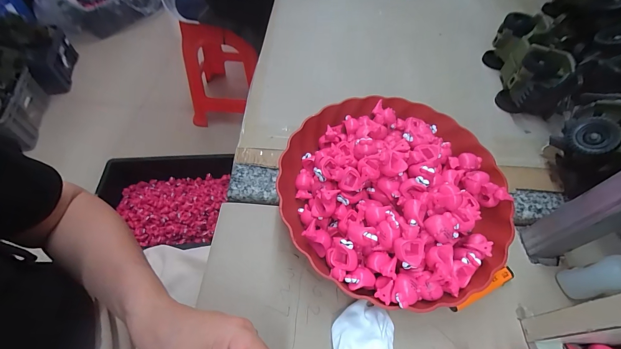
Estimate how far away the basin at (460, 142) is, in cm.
32.1
